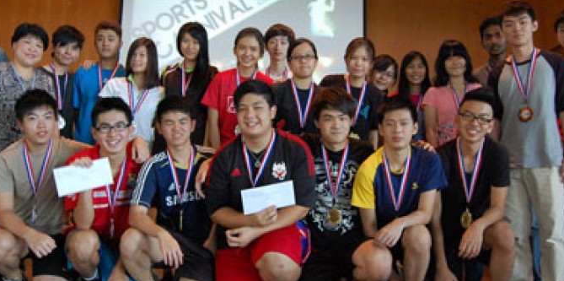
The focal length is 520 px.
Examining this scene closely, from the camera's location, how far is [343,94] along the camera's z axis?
9.07 feet

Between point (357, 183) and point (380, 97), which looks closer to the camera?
point (357, 183)

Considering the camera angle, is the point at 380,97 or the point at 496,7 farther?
the point at 496,7

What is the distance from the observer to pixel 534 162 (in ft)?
9.22

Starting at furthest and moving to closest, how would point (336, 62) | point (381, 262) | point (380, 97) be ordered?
point (336, 62) > point (380, 97) > point (381, 262)

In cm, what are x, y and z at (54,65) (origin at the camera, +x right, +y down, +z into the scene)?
(-156, -51, 354)

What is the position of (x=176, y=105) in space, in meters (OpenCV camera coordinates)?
(-0.56, -0.19, 2.75)

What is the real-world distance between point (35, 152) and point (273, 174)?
131 cm

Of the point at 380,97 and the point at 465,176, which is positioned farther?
the point at 380,97

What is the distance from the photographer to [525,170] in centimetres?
286

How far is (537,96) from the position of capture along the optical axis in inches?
113

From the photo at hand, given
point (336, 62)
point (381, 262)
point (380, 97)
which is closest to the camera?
point (381, 262)

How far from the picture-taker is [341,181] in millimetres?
2723

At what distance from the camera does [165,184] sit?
268 cm

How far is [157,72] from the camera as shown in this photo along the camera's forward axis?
3.44 meters

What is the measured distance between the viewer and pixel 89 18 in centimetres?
680

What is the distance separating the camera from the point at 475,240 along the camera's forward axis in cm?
256

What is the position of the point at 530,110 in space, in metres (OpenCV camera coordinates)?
(1.36, -0.16, 2.87)

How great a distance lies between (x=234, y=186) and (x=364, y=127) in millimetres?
1030

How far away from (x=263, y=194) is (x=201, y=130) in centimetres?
118

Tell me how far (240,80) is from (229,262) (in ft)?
4.08

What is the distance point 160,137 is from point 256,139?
0.99 meters

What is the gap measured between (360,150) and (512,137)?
34.5 inches
